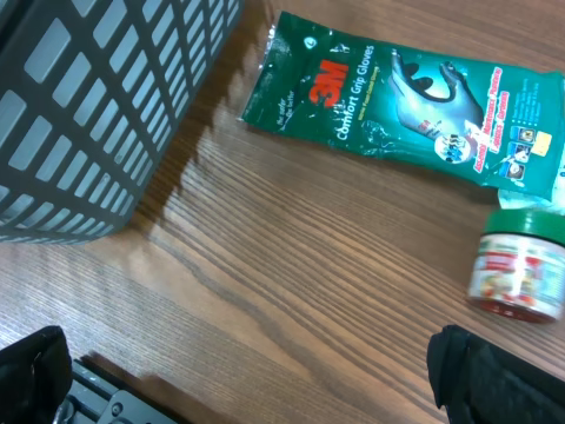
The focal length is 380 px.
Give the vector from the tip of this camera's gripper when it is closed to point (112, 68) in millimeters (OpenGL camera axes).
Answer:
(-86, 113, -110)

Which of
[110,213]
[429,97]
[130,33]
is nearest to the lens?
[130,33]

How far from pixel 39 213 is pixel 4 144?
0.226 ft

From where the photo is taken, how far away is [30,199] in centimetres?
19.2

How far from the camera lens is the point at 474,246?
0.39m

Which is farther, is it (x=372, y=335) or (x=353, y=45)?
(x=353, y=45)

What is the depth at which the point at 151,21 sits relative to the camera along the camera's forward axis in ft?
0.73

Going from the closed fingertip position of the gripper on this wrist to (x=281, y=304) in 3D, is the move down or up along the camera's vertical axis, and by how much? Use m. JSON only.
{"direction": "down", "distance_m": 0.054}

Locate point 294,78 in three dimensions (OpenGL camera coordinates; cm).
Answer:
(1.2, 14.0, -40.3)

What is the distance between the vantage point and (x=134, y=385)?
0.34m

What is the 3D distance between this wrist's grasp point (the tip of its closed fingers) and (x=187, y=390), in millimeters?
294

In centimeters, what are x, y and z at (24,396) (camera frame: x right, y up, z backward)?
(-5.4, -3.9, -7.5)

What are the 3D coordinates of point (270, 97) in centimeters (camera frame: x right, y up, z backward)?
(-1.3, 12.0, -39.9)

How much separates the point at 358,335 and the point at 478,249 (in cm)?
14.5

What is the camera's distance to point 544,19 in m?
0.45

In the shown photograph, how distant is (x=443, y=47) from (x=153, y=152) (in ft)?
1.10

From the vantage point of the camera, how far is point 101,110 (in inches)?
8.45

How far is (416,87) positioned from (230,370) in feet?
1.09

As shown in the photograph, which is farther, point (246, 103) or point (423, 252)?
point (246, 103)

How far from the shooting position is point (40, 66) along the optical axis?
15.3cm

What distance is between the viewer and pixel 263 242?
1.238ft

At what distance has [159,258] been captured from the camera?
14.56 inches

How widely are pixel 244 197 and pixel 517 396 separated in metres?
0.33

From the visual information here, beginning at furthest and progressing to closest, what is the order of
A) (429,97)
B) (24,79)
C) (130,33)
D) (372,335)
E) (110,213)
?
(429,97)
(372,335)
(110,213)
(130,33)
(24,79)

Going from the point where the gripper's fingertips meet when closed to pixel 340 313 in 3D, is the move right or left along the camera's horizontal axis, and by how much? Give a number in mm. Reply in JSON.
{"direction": "right", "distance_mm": 62}

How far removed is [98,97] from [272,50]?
25.8 centimetres
